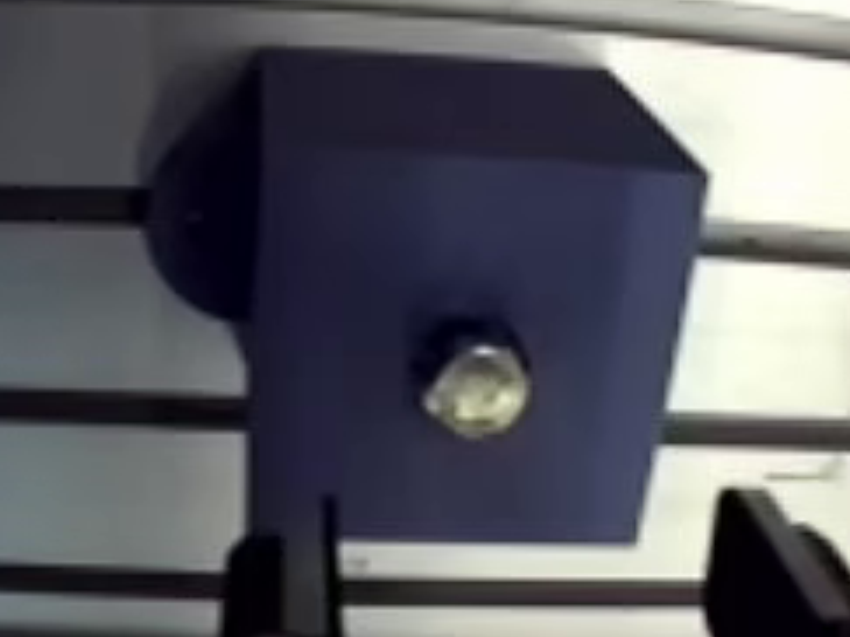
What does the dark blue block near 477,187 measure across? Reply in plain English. The width across the dark blue block near 477,187 works out to 7.3cm.
